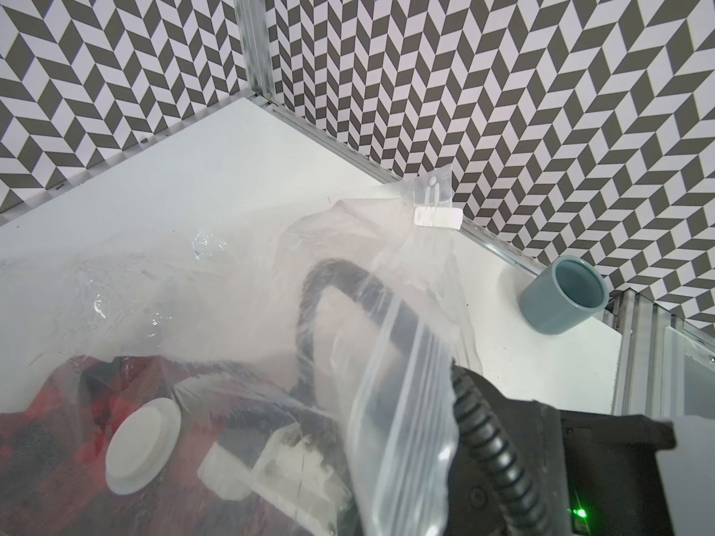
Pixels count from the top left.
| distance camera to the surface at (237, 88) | 54.9 centimeters |
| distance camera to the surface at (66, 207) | 37.5 centimeters |
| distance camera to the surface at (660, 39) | 28.7 centimeters |
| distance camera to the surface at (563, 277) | 37.6 centimeters |
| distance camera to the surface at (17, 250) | 34.5 centimeters |
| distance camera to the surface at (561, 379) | 36.3 centimeters |
